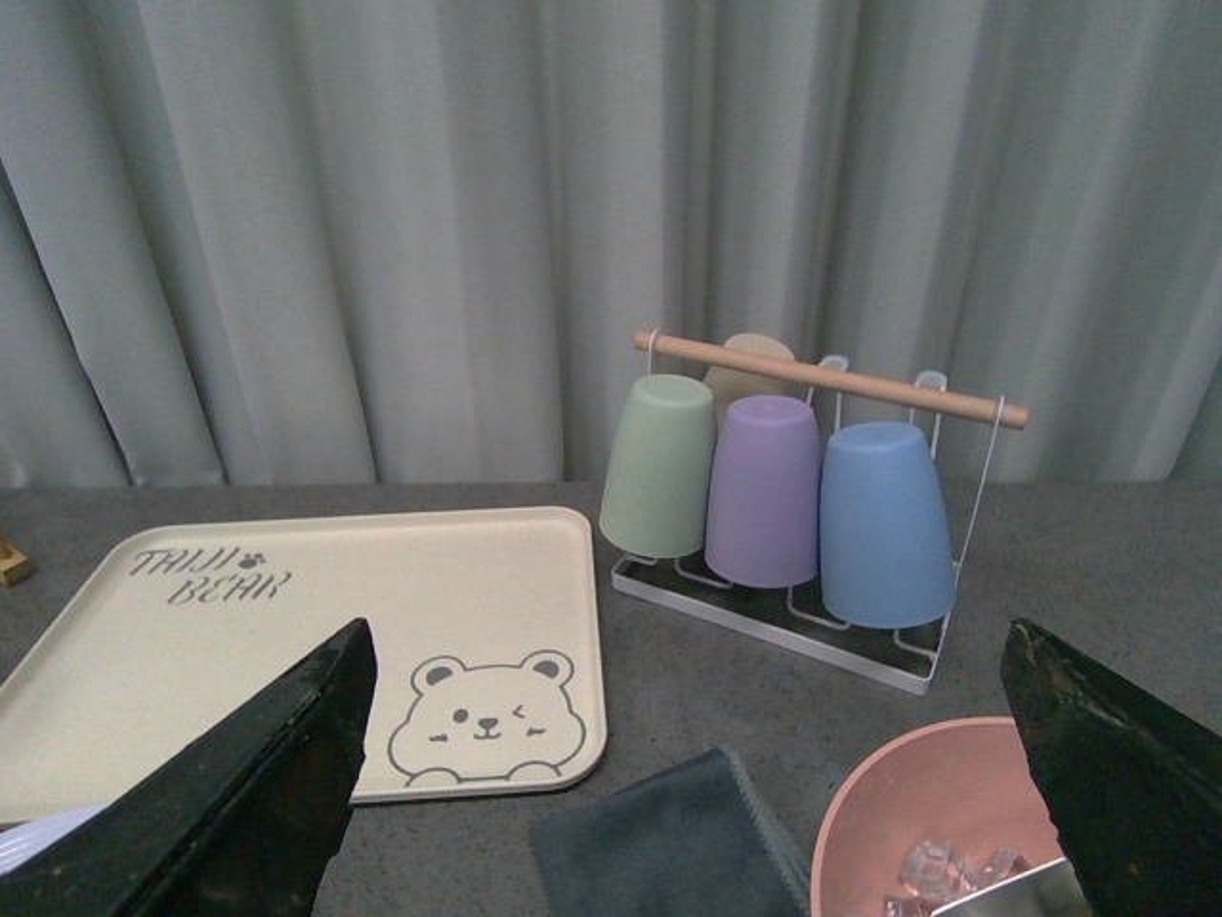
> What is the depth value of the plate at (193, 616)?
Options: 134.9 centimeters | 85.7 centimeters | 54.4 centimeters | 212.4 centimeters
54.4 centimeters
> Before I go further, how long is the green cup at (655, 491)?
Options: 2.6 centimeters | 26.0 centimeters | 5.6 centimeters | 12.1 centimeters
12.1 centimeters
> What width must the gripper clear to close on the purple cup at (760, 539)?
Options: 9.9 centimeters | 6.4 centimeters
6.4 centimeters
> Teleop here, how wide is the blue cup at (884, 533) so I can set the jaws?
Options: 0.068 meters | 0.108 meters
0.068 meters
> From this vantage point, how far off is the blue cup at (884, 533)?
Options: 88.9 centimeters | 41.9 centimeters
41.9 centimeters
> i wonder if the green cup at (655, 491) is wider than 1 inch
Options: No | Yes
Yes
